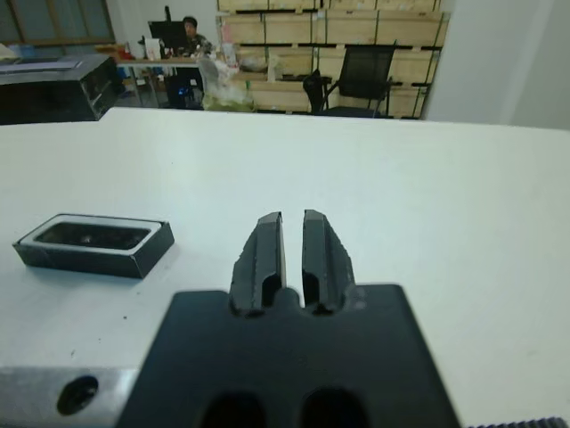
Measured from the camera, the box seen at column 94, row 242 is 20 cm away.
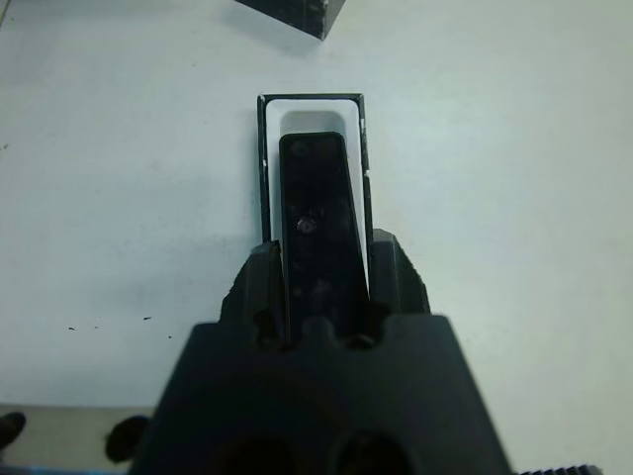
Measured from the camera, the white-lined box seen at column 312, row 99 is 13 cm away.
